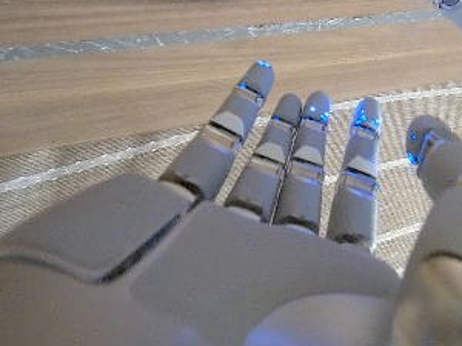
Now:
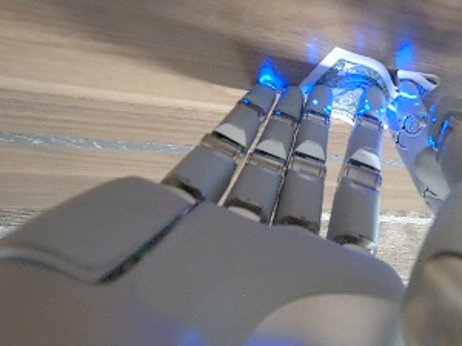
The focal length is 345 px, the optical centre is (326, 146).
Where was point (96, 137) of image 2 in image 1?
[159, 31]
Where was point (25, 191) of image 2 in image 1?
[94, 118]
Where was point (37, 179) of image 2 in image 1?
[105, 100]
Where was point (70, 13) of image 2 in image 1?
out of view
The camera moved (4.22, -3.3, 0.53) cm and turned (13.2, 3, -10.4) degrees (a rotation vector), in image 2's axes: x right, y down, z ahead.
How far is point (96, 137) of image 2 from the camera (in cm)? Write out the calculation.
Match in image 1: (159, 31)
Lens distortion: small, but non-square pixels can throw off triangulation
Depth: about 24.0 cm
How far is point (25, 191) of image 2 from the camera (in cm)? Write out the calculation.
Match in image 1: (94, 118)
Lens distortion: small
With the camera's turn undone = (94, 118) rotated by (-13.2, -3, 10.4) degrees = (70, 153)
Shift in x = 70 - 25 = 45 px
Pixels from centre = 70 - 326 = -256 px
Depth = (focal length * move right - pixels from centre * move ahead) / shift = (345 * 4.22 - (-256) * 0.53) / 45 = (1455.9 - (-135.68)) / 45 = 1591.58 / 45 = 35.4 cm
